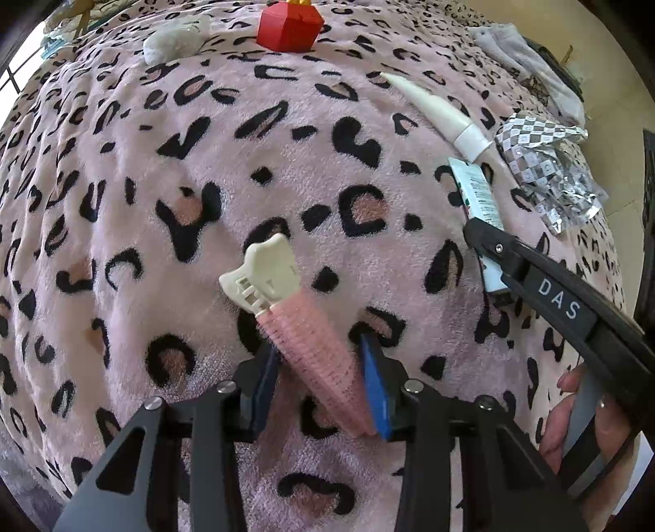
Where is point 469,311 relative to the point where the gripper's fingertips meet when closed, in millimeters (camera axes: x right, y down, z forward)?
(90, -12, 1)

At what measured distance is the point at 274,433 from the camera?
4.02 inches

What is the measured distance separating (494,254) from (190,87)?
244mm

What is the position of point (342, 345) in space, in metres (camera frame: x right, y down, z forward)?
(0.010, 0.032, 0.111)

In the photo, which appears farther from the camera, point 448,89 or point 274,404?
point 448,89

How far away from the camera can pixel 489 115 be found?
19.6 centimetres

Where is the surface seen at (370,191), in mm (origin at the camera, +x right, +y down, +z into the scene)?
(28, -46, 134)

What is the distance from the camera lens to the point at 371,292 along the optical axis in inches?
4.90

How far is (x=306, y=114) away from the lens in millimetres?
140

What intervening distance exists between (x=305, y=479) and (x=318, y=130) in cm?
19.7

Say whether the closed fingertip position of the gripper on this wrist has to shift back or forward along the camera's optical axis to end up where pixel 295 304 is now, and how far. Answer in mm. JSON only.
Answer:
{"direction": "back", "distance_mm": 26}

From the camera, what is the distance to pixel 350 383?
0.348 ft

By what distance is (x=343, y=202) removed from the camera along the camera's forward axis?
132 mm

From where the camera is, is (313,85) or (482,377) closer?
(482,377)

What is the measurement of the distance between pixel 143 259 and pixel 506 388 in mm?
236

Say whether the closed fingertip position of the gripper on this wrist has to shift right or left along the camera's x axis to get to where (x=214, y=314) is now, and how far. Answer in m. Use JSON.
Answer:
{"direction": "left", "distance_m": 0.051}

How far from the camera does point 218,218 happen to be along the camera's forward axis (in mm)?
124

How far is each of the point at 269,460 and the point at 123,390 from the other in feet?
0.28

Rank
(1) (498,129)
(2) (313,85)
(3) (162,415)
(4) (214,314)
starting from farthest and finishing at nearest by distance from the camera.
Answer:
(1) (498,129)
(2) (313,85)
(4) (214,314)
(3) (162,415)

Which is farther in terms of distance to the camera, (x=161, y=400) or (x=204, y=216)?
(x=204, y=216)

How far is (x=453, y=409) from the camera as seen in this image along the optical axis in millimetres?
67

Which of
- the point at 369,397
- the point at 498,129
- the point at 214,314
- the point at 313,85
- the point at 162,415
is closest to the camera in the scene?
the point at 162,415

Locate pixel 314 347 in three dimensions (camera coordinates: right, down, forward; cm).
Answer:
(-0.3, 3.1, 10.4)

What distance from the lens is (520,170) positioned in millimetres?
167

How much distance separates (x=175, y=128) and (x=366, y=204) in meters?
0.14

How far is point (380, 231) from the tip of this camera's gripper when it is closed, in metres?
0.07

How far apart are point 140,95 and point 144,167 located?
3.93 inches
